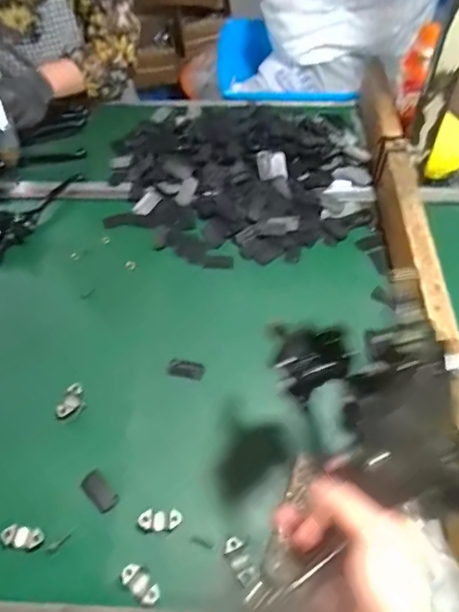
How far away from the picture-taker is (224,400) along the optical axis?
2.072 feet

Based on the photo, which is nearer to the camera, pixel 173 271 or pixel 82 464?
pixel 82 464

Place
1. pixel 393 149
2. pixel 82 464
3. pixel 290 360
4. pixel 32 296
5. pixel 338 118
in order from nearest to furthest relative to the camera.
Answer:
1. pixel 290 360
2. pixel 82 464
3. pixel 32 296
4. pixel 393 149
5. pixel 338 118

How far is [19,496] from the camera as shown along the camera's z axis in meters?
0.56

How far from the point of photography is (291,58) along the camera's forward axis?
3.659ft

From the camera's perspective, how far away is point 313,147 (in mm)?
850

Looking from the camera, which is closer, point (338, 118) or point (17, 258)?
point (17, 258)

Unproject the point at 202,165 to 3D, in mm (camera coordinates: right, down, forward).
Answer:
(-49, -250, 861)

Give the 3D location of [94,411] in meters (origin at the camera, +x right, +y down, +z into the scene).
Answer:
(-0.174, 0.137, 0.624)

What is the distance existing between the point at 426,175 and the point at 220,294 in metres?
0.41

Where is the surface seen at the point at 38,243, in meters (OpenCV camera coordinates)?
(-0.315, -0.103, 0.797)

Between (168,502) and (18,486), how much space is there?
17.6 cm

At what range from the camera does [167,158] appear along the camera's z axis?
0.88 m

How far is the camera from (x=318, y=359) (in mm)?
418

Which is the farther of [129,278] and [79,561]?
[129,278]

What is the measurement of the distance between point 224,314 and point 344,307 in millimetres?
184

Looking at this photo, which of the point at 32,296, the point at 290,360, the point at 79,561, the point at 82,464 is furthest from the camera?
the point at 32,296

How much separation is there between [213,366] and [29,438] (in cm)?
24.9

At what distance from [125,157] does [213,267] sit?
32.8 centimetres

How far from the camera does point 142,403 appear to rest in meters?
0.63

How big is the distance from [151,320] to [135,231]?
0.18 metres

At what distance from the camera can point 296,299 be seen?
73.5cm

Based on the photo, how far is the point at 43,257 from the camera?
77.1cm
